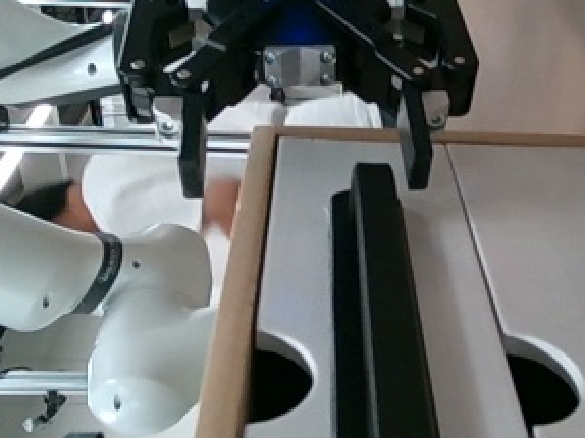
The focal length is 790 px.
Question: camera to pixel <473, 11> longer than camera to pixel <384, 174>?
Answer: Yep.

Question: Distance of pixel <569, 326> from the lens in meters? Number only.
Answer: 0.249

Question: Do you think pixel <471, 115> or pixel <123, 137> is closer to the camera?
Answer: pixel <471, 115>

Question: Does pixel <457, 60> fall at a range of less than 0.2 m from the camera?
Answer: Nope.

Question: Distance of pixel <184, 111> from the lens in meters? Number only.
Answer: 0.326

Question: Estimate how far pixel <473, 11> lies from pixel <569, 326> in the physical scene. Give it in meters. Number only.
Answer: 0.638

